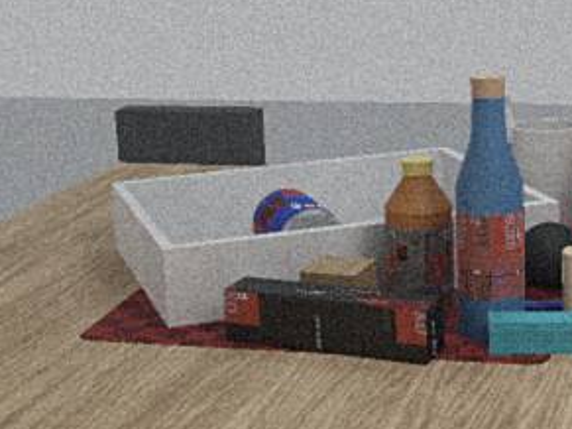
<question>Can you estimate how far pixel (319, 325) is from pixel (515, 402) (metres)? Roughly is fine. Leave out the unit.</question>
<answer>0.2</answer>
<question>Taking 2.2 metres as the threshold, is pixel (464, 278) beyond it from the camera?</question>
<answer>no</answer>
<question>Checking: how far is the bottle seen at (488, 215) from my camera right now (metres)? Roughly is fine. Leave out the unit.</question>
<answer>1.2</answer>
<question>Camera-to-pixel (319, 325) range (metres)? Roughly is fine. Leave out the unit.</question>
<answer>1.2</answer>
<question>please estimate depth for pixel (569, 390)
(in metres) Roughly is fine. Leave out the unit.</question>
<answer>1.1</answer>
